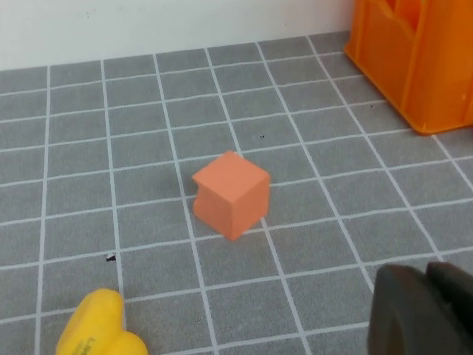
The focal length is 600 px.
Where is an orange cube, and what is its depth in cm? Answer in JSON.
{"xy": [231, 194], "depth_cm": 37.4}
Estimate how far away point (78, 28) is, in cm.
55.4
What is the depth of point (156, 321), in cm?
35.2
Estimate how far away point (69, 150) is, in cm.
47.6
